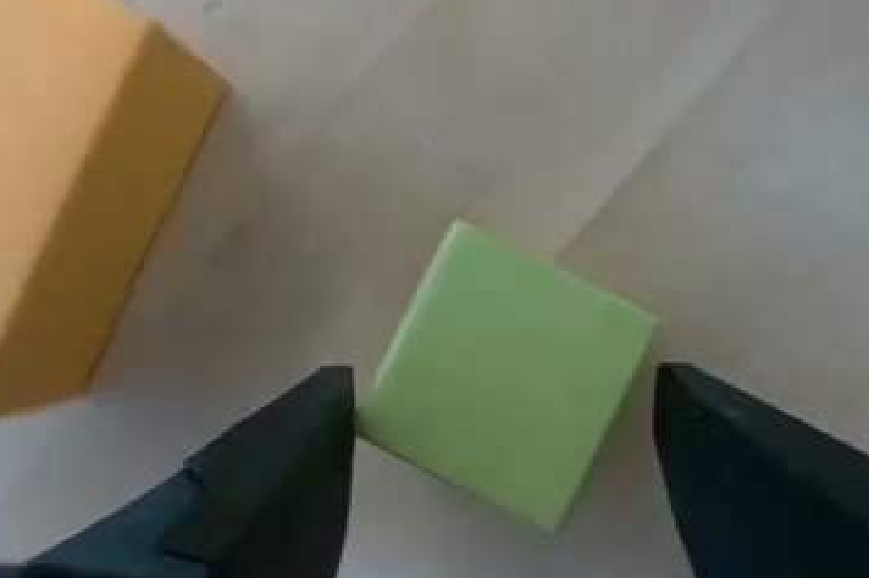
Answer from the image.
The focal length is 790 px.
1. To crop this photo so the orange block at x=37, y=152 is cut out but the lime green block at x=521, y=345 stays in, which side should be trimmed: right or left?
left
2. Suppose the orange block at x=37, y=152 is dragged straight away from the lime green block at x=521, y=345. Which way does it move in the camera's view, right or left?
left
